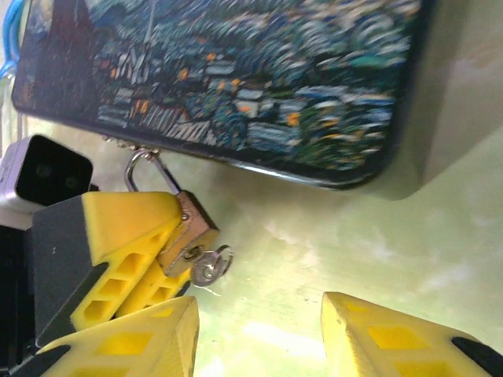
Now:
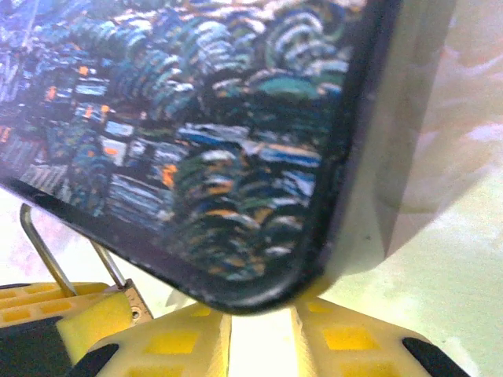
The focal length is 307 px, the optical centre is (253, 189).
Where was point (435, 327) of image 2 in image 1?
[364, 220]
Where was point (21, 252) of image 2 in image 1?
hidden
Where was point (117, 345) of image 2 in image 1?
on the gripper
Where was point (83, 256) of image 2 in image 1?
hidden
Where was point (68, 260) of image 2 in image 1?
hidden
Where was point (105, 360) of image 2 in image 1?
on the gripper
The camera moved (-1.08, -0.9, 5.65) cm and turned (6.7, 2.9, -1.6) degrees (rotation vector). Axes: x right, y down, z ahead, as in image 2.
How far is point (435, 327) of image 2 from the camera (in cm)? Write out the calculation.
Match in image 1: (364, 220)
Lens distortion: small
With the camera's turn undone = (364, 220) rotated by (-6.7, -2.9, 1.6) degrees = (347, 259)
Disparity in x = 347 - 435 = -88 px
Pixels from centre = 347 - 253 = 94 px
Depth = (focal length * move right - pixels from centre * move ahead) / disparity = (307 * (-1.08) - 94 * 5.65) / (-88) = (-331.56 - 531.1) / (-88) = -862.66 / (-88) = 9.8 cm
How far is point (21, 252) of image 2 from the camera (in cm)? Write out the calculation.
Match in image 1: hidden, so can't triangulate
Depth by eye ≈ 24.2 cm
